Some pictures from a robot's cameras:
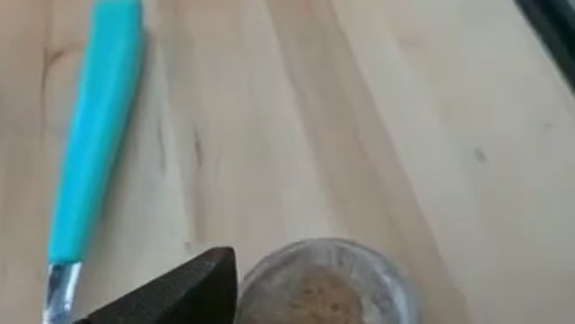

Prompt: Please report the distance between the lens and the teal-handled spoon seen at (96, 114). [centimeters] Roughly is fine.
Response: 20cm

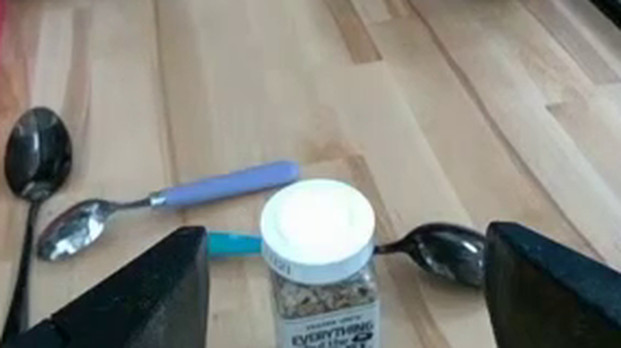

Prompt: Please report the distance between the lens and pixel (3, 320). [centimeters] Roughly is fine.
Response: 38cm

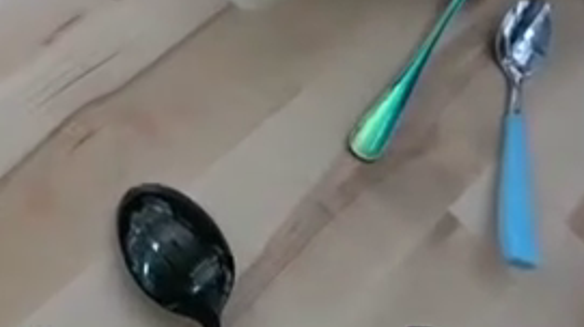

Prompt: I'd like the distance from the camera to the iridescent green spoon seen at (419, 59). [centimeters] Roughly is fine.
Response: 37cm

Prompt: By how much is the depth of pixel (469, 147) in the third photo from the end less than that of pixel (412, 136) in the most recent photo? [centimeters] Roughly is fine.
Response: 17cm

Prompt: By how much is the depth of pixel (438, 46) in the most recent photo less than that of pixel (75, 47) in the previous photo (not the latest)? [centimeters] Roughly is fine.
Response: 19cm

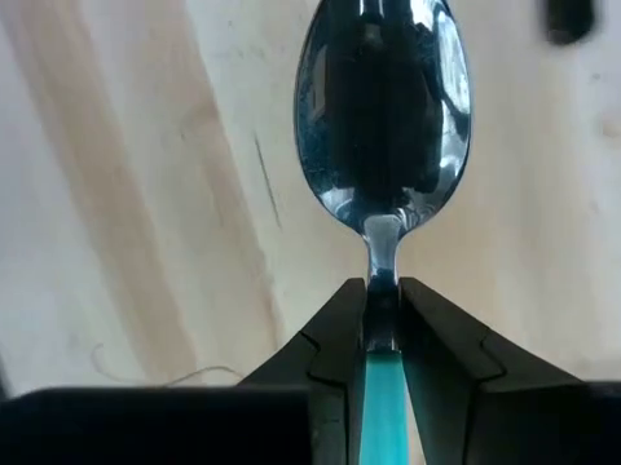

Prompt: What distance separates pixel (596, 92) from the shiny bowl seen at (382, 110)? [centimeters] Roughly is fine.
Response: 11cm

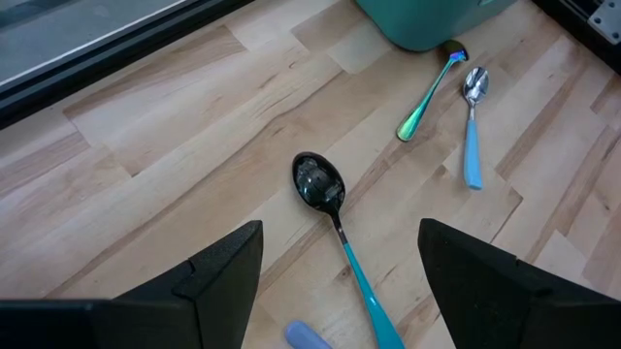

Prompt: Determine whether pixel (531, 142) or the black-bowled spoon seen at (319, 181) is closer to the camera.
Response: The black-bowled spoon seen at (319, 181)

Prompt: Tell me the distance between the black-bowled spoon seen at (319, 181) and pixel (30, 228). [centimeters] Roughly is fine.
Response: 22cm

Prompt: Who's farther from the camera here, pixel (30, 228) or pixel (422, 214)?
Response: Pixel (422, 214)

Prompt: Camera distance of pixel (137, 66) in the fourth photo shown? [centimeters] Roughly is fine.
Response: 18cm

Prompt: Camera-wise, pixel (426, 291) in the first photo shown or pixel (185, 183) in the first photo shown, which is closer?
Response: Pixel (426, 291) in the first photo shown

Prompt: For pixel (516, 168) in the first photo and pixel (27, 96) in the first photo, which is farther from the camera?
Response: Pixel (27, 96) in the first photo

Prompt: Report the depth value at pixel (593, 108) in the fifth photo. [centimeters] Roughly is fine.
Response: 40cm

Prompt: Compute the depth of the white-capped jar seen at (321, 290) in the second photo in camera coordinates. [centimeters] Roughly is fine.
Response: 28cm

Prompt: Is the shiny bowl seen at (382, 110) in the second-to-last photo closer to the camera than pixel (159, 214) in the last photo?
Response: Yep

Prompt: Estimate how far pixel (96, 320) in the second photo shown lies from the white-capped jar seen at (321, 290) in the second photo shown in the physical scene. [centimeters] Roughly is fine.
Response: 21cm

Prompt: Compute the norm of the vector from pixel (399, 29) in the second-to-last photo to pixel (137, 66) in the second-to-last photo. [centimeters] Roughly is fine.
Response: 13cm

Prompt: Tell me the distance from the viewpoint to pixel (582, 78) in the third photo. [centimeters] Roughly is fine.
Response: 41cm

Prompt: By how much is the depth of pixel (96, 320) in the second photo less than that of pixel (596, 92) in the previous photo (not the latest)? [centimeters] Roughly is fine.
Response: 7cm

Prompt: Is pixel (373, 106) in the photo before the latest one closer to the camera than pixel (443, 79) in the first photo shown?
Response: Yep

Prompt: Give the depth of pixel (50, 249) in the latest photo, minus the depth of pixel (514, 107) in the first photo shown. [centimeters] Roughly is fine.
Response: 4cm

